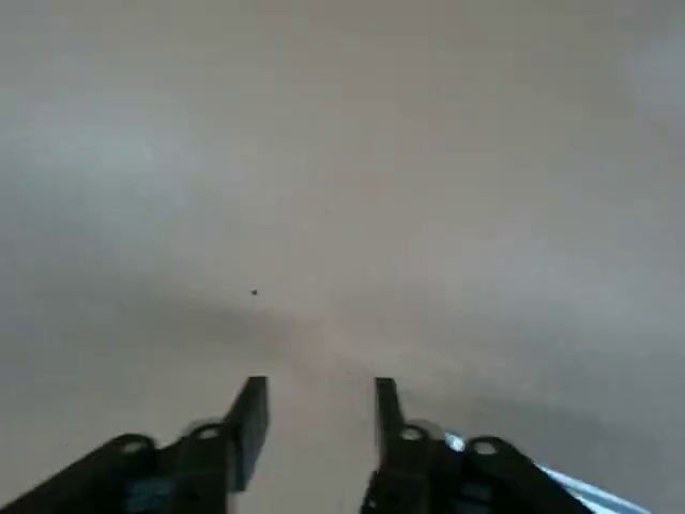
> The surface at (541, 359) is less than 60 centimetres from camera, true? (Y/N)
Y
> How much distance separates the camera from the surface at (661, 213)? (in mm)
~259 millimetres
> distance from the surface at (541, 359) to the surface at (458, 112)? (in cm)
~16.0 centimetres
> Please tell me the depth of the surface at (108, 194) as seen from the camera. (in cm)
~24.1 centimetres
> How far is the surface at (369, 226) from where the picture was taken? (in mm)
~250 millimetres
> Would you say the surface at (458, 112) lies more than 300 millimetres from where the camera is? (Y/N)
N
